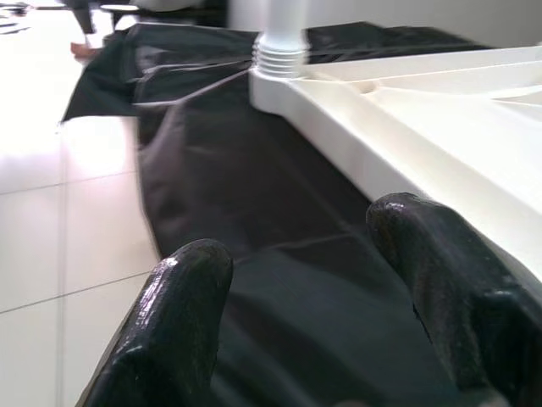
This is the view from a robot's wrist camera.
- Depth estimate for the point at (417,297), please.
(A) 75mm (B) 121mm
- A
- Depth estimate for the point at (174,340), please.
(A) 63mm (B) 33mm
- A
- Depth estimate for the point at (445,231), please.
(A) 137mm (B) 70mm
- B
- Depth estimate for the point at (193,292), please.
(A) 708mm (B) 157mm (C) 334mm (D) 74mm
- D
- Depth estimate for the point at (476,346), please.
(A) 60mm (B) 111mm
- A
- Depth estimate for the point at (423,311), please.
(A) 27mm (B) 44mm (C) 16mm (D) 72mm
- D
